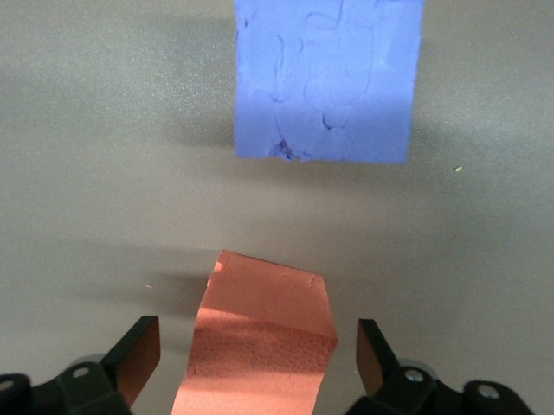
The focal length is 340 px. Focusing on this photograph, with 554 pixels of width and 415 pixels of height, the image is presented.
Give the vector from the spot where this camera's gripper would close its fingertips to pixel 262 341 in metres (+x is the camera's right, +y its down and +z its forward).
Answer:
(0.004, -0.011, -0.031)

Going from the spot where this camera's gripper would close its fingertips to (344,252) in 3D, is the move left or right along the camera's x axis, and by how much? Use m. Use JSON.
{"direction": "right", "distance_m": 0.047}

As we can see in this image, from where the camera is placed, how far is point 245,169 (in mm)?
177

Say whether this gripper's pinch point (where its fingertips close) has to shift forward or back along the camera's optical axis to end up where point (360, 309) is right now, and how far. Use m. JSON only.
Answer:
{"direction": "forward", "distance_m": 0.035}

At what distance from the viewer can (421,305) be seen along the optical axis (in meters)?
0.20

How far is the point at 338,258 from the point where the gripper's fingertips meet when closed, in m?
0.06

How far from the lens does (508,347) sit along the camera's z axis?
207mm

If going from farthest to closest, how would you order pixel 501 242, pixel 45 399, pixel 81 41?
pixel 501 242, pixel 81 41, pixel 45 399

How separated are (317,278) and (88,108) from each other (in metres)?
0.15

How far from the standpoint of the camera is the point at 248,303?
142 mm

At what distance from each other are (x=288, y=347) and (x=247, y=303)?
0.03 m

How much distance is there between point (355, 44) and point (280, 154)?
0.04 metres

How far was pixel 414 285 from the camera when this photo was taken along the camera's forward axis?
0.641ft

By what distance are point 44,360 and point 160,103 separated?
0.571ft

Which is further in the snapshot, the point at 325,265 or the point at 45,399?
the point at 325,265

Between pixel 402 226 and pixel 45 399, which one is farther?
pixel 402 226

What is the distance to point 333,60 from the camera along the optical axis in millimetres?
110

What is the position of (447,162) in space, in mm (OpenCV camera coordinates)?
(89, -26, 177)

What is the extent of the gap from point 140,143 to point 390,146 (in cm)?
12.5

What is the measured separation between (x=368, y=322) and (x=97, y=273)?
0.15 metres

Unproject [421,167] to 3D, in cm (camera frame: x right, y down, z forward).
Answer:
(7.6, -2.3, 17.8)

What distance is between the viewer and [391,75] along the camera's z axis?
111 mm

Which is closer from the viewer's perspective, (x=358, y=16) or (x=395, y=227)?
(x=358, y=16)

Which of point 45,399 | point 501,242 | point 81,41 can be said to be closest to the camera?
point 45,399

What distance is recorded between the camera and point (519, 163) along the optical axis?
0.18 m

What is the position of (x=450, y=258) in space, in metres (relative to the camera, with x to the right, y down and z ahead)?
(0.098, 0.027, 0.191)

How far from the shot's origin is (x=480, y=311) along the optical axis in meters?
0.20
